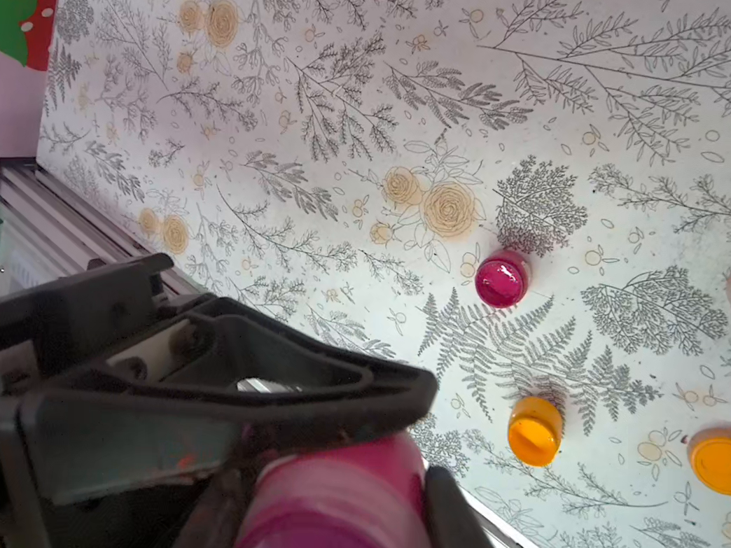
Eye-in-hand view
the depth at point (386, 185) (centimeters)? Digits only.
37
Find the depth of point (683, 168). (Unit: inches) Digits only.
12
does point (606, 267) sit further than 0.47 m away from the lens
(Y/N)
N
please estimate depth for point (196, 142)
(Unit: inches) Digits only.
18
